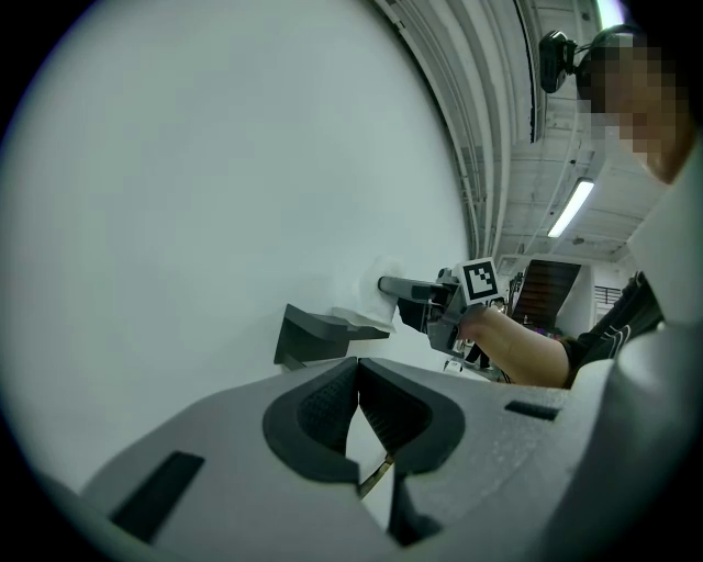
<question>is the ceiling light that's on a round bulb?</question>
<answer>No, it's a long straight tube-style fixture.</answer>
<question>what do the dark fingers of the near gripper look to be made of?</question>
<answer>black rubber or soft plastic</answer>
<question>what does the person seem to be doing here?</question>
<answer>They seem to be using hand-held grippers to work on something at a white surface, though the exact goal isn't clear.</answer>
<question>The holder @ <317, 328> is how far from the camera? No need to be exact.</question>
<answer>18 cm</answer>
